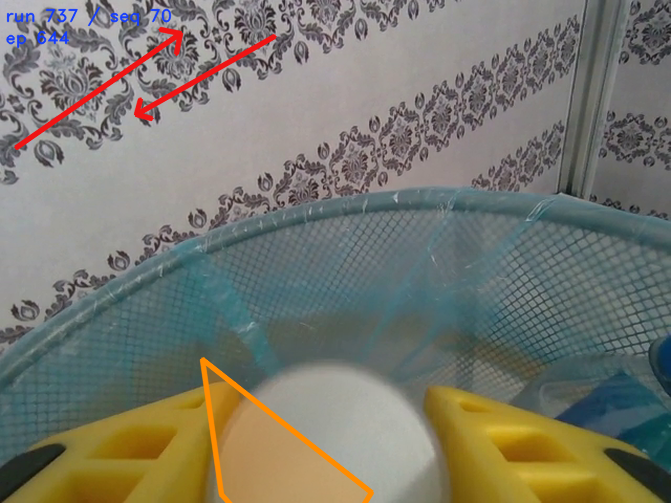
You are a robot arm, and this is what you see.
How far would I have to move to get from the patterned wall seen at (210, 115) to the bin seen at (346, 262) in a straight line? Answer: 6.5 inches
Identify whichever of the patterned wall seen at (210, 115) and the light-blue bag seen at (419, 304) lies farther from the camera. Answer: the patterned wall
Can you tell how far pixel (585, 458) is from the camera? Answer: 2.4 inches
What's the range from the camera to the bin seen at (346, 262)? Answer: 6.9 inches
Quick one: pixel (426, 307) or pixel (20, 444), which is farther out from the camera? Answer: pixel (426, 307)
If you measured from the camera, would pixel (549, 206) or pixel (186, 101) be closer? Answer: pixel (549, 206)
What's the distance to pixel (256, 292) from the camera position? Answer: 7.2 inches
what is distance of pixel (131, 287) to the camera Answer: 6.0 inches
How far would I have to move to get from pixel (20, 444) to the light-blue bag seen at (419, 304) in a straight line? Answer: 6.0 inches
